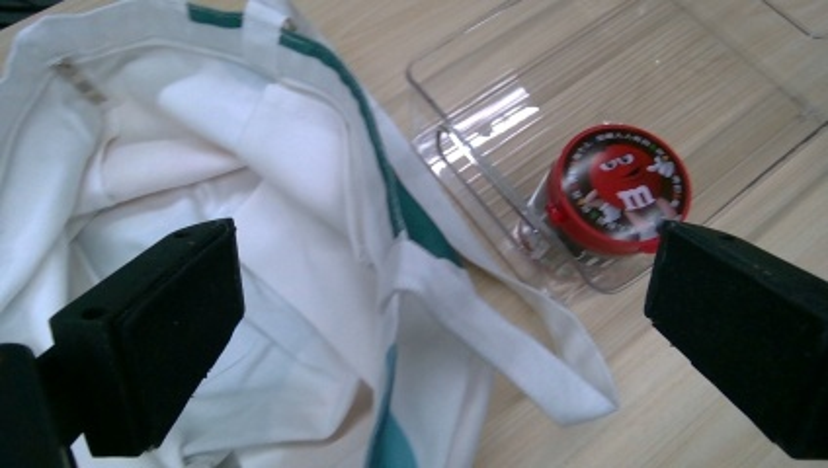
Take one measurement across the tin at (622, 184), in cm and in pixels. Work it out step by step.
True size ≈ 6.7 cm
Edge pixels: (570, 246), (660, 140)
Size in pixels = sqrt((660 - 570)^2 + (246 - 140)^2) = 139 px
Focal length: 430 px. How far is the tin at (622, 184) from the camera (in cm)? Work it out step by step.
Distance = focal length * true size / size in pixels = 430 * 6.7 / 139 = 20.7 cm
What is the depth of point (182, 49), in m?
0.256
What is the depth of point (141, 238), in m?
0.269
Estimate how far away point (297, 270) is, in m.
0.267
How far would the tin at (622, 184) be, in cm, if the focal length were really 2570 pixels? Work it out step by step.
Distance = focal length * true size / size in pixels = 2570 * 6.7 / 139 = 123.9 cm
